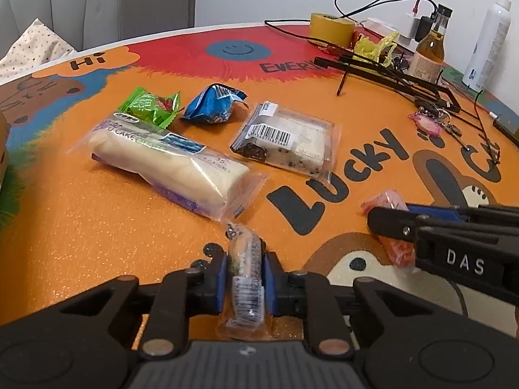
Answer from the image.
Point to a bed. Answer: I can't answer that: there isn't a bed in the photo.
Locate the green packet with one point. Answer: [150, 105]
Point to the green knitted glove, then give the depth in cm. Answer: I can't tell, because I don't see any green knitted glove.
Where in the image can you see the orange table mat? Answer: [87, 240]
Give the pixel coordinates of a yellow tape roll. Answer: [330, 28]
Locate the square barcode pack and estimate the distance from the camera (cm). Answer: [290, 141], 21.7 cm
